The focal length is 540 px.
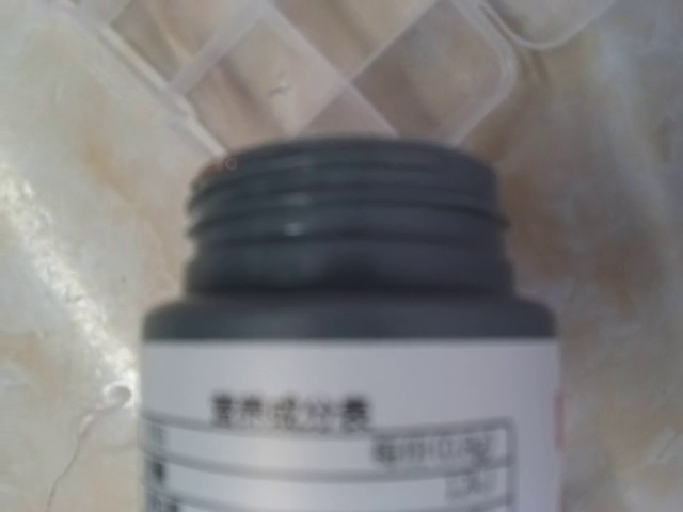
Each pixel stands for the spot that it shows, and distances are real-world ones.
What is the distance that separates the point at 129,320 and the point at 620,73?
146 mm

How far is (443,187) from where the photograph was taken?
61 millimetres

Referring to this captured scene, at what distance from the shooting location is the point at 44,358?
14.0cm

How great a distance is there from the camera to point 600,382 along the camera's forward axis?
0.513ft

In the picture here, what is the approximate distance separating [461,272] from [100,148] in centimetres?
10.2

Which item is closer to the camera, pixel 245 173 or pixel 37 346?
pixel 245 173

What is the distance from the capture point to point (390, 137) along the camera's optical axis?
13.1cm

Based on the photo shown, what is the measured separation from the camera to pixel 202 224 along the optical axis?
67 millimetres

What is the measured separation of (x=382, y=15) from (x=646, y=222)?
9.3 cm

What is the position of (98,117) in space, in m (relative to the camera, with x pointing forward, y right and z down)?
(0.124, -0.058, -0.034)

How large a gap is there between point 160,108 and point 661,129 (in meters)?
0.133

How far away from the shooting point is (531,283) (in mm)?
145

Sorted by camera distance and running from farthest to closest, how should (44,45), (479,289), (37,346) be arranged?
(37,346), (44,45), (479,289)

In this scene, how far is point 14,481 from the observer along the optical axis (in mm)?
150

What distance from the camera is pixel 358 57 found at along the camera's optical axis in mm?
125

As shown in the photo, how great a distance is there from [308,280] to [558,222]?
10.6 centimetres

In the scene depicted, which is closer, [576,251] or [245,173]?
[245,173]

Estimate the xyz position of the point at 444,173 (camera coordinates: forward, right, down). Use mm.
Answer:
(62, 12, -10)

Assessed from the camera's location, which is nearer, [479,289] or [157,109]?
[479,289]

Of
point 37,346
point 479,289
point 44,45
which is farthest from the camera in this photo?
point 37,346

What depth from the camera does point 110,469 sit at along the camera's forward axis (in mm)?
151

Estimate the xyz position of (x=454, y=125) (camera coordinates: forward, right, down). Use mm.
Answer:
(132, 29, -33)

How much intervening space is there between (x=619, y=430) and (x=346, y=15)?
15.1 centimetres
